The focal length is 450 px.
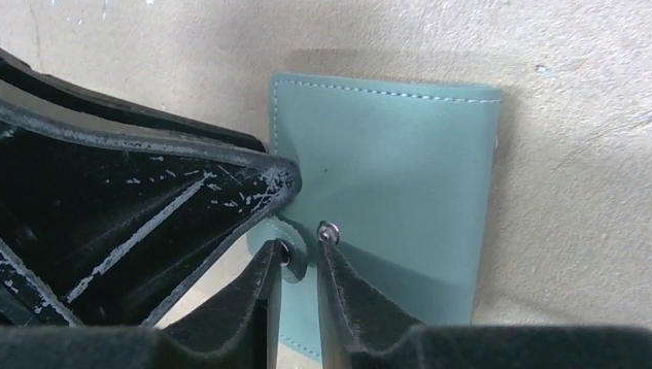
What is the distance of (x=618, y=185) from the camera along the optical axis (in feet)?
0.397

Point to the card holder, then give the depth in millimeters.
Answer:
[404,186], 132 millimeters

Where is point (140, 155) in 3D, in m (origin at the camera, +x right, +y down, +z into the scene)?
(-0.048, -0.008, 0.114)

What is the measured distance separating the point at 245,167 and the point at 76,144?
4.8 centimetres

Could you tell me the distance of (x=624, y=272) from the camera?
12.6 cm

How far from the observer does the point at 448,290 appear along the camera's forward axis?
0.136 metres

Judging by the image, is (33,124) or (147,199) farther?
(147,199)

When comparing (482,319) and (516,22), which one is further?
(482,319)

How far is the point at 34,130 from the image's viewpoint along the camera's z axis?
9.0cm

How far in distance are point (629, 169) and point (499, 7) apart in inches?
2.13

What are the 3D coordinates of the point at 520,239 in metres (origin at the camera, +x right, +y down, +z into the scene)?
(0.059, 0.017, 0.138)

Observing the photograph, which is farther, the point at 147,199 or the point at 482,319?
the point at 482,319

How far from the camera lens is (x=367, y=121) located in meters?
0.132

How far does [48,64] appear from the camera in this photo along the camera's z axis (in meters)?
0.236

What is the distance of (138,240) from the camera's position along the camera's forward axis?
11.8 cm

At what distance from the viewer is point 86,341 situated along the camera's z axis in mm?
32

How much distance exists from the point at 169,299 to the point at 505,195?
103 millimetres
